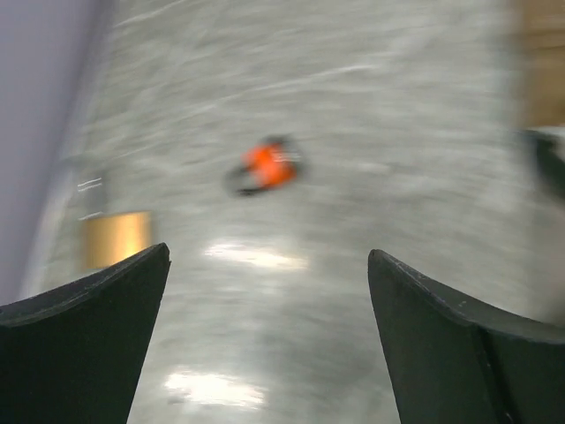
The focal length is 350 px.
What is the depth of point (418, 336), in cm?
9.4
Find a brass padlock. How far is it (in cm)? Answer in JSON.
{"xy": [112, 236], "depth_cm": 35.0}
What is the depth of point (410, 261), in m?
0.348
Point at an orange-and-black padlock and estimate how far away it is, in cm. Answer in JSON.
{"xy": [274, 163], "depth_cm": 35.1}
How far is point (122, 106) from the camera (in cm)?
39.5
